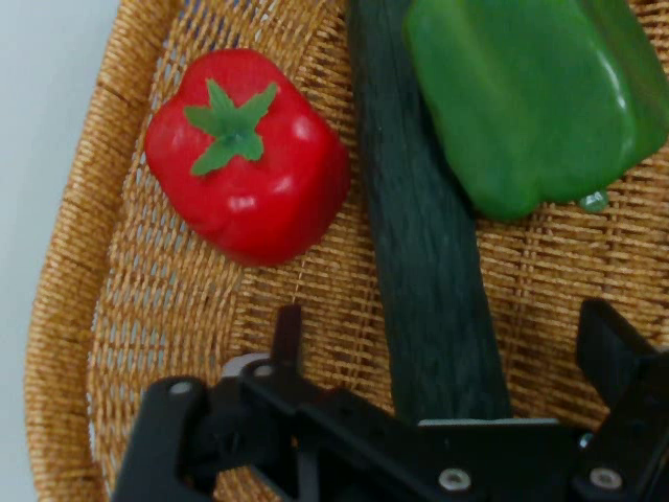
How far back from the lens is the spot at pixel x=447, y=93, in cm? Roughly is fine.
20 cm
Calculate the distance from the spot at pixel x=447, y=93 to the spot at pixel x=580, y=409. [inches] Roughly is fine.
5 in
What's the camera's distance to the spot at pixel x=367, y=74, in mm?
228 mm
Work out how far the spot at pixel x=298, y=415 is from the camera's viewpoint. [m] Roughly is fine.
0.12 m
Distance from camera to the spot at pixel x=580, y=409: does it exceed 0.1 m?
yes
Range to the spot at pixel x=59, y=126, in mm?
350 mm
